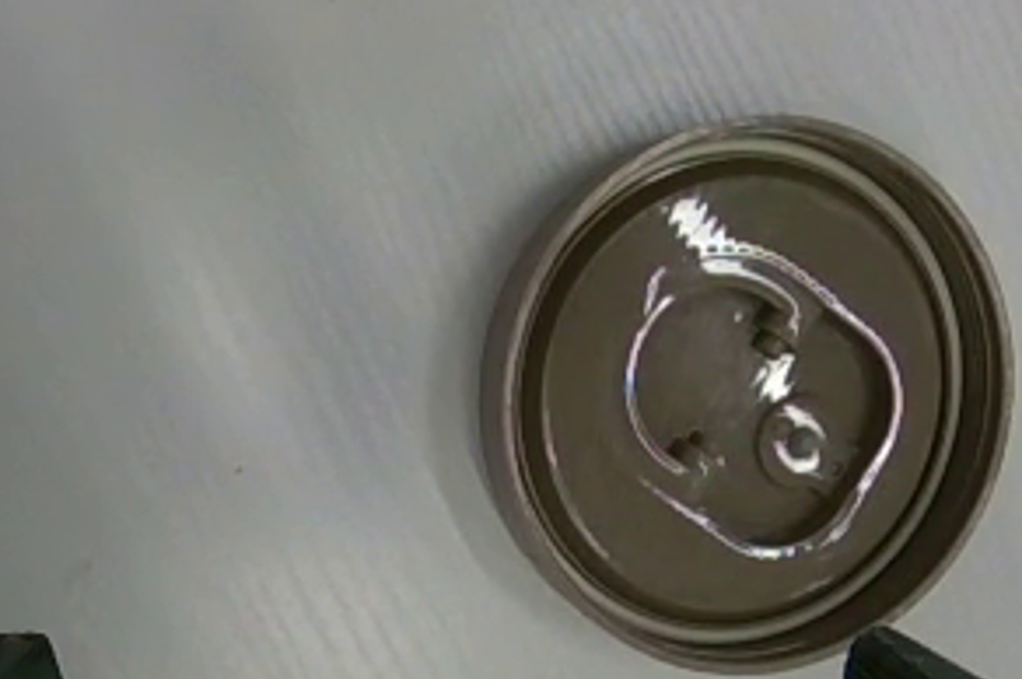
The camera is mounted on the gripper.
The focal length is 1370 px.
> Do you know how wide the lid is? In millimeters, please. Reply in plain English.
The real-world width of the lid is close to 116 mm.
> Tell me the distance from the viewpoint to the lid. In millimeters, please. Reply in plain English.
Looking through the camera, the lid is about 294 mm away.
